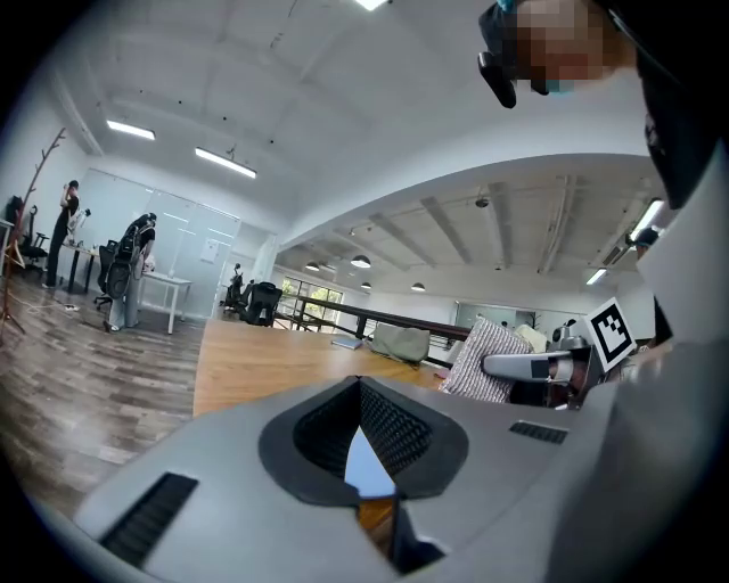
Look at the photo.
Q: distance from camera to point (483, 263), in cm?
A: 543 cm
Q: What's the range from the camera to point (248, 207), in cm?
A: 330 cm
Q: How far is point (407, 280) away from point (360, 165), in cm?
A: 505 cm
